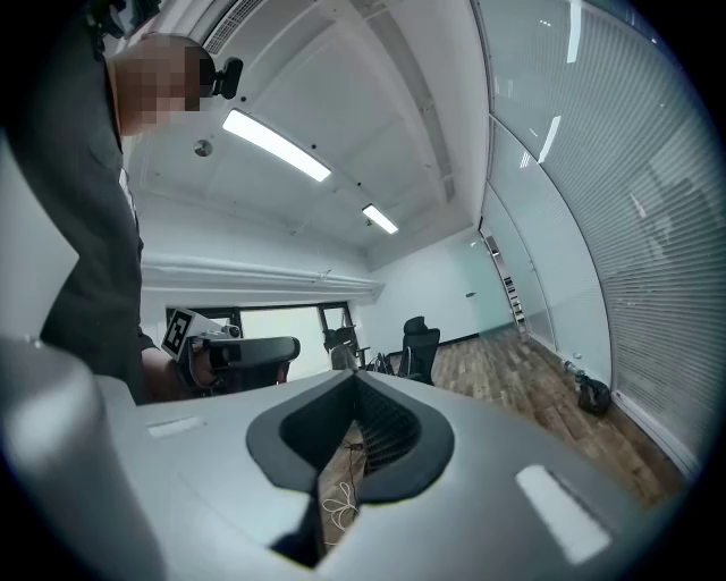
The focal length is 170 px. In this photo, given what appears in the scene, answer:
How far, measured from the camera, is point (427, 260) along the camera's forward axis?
4.13 m

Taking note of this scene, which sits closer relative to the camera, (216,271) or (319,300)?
(216,271)

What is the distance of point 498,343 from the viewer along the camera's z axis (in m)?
2.59

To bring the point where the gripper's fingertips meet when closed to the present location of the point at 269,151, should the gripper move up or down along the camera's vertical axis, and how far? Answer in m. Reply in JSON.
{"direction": "up", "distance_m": 1.419}

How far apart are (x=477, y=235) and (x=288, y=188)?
4108 mm

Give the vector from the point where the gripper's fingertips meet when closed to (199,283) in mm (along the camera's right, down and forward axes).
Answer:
(-1919, -100, 1510)

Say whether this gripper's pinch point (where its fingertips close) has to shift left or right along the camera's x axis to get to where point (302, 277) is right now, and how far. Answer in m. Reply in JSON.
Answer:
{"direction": "left", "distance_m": 0.862}

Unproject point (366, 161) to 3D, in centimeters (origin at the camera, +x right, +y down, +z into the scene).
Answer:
(12.8, -209.4, 248.6)

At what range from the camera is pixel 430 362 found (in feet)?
4.48

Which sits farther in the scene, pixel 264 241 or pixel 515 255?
pixel 264 241

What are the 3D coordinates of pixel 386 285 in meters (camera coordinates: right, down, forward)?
(0.740, -0.047, 4.660)

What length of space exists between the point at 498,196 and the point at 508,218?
320 millimetres

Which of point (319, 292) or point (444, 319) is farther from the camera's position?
point (444, 319)

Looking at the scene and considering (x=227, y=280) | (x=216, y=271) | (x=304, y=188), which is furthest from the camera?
(x=304, y=188)

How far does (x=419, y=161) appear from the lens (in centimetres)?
270.2

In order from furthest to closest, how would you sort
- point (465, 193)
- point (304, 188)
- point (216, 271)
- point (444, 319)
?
point (444, 319) → point (465, 193) → point (304, 188) → point (216, 271)

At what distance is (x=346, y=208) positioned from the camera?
3.30m

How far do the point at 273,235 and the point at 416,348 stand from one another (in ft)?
9.19

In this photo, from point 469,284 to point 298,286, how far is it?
3622 mm

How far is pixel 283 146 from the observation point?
1.35 meters

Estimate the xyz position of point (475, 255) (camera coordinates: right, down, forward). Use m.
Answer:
(2.710, -0.726, 3.506)

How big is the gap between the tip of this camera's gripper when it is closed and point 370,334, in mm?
4411

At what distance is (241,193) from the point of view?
2151 millimetres

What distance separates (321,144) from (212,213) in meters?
1.87

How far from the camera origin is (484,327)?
3.30m

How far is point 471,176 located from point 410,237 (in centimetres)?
228.5

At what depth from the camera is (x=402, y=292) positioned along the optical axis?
4.41 m
